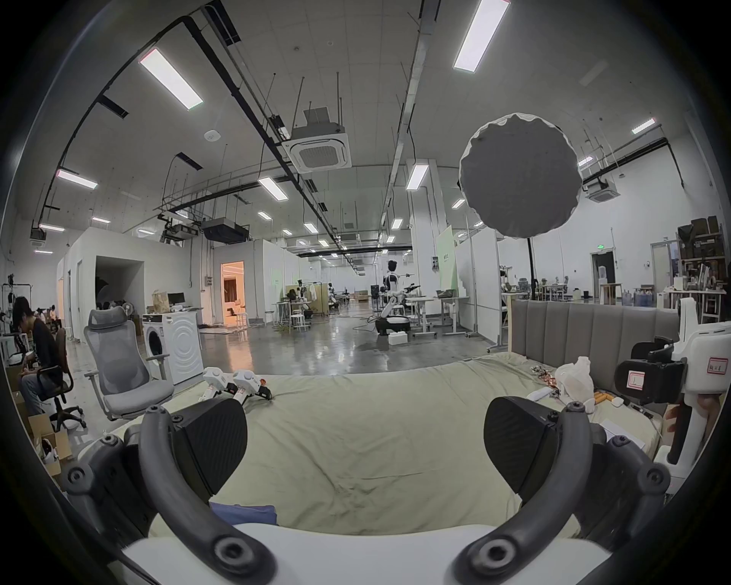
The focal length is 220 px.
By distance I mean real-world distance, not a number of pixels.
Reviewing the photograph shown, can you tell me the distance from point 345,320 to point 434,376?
5.652 metres

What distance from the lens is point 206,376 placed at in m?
0.791

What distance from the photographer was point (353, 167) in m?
6.315

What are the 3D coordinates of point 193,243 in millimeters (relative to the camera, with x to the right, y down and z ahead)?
(-6248, -1797, 6089)

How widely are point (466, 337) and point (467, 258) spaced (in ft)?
4.809

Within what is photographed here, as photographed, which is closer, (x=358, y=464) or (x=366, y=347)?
(x=358, y=464)

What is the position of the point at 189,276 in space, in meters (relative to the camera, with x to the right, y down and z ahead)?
(-6.328, -0.585, 6.041)

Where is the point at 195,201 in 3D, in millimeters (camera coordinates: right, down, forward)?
(-4692, -2520, 4354)

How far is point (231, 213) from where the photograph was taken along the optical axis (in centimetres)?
635.5

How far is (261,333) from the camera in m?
5.293

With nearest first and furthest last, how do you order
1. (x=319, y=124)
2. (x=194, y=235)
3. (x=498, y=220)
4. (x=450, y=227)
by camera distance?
(x=498, y=220) < (x=319, y=124) < (x=450, y=227) < (x=194, y=235)

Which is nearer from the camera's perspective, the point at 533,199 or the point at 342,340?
the point at 533,199

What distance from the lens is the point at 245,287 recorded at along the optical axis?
6735mm

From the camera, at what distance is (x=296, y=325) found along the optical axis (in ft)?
18.763

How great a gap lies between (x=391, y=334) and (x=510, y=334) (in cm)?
260.6

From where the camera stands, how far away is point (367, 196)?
7.712 metres

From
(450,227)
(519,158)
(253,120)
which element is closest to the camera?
(519,158)

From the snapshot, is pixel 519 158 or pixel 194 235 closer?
pixel 519 158

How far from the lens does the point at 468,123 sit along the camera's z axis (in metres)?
4.011

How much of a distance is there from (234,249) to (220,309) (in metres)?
2.191

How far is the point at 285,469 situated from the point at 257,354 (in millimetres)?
3443

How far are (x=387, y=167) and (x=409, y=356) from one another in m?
6.019

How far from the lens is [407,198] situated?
690.0 centimetres
